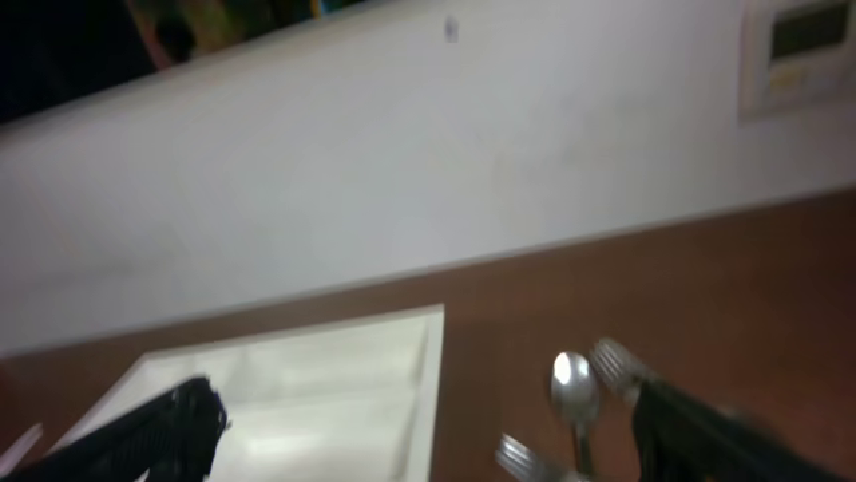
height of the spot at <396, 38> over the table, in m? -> 0.350 m
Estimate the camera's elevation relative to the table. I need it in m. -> 0.349 m
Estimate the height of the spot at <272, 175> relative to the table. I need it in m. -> 0.222 m
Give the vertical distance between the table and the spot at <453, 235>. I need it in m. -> 0.066 m
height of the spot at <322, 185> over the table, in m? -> 0.189 m
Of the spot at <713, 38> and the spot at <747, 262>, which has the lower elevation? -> the spot at <747, 262>
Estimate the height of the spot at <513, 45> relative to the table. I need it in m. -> 0.303 m
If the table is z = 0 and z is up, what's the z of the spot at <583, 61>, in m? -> 0.260 m
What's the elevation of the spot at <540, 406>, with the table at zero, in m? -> 0.000 m
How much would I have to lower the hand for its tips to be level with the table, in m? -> 0.280 m
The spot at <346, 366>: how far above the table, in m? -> 0.016 m
